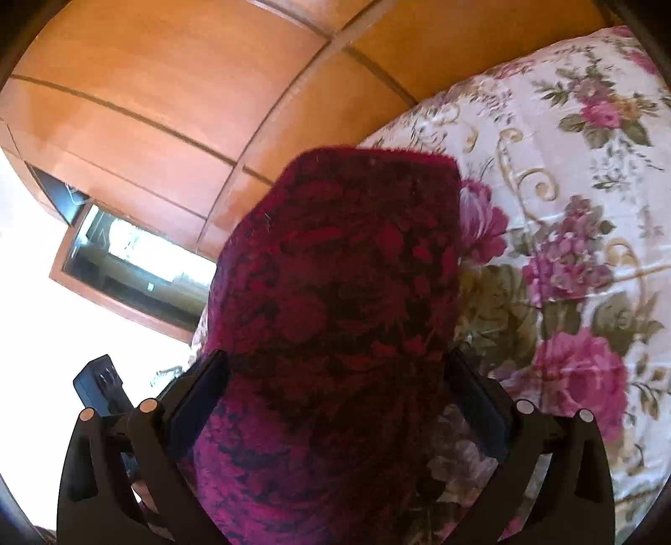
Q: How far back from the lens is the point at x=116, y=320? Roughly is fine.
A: Looking through the camera, the point at x=116, y=320 is about 1681 millimetres away.
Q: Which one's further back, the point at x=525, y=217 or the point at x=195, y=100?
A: From the camera's viewpoint, the farther of the point at x=525, y=217 and the point at x=195, y=100 is the point at x=195, y=100.
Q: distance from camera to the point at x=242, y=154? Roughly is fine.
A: The range from the camera to the point at x=242, y=154 is 513 millimetres.
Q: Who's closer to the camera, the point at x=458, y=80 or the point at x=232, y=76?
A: Weighing the point at x=458, y=80 against the point at x=232, y=76 for camera distance, the nearer is the point at x=458, y=80.
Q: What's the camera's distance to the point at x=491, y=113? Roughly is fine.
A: The distance between the lens and the point at x=491, y=113 is 155 millimetres.
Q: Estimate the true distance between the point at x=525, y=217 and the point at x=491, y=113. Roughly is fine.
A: The real-world distance between the point at x=525, y=217 and the point at x=491, y=113 is approximately 118 millimetres.
